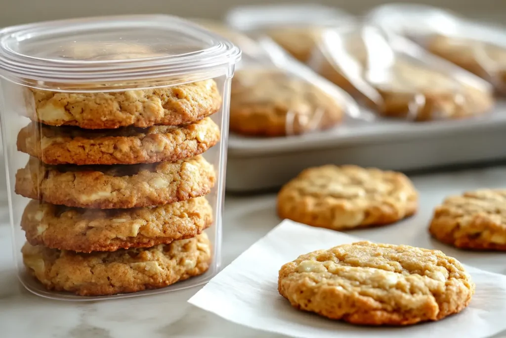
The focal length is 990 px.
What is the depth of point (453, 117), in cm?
62.0
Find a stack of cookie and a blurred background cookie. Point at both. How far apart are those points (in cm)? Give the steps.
Stack of cookie: pixel (119, 187), depth ~ 42.7 cm
Blurred background cookie: pixel (347, 197), depth ~ 53.2 cm
Offset in the image plane ~ 10.9 cm
Depth offset = 53.2 - 42.7 = 10.5 cm
Straight-line distance = sqrt(offset in the image plane**2 + depth offset**2) = sqrt(10.9**2 + 10.5**2) = 15.1 cm
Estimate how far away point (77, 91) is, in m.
0.421
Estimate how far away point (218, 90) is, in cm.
45.5
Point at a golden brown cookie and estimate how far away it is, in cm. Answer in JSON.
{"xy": [117, 143], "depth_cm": 42.3}
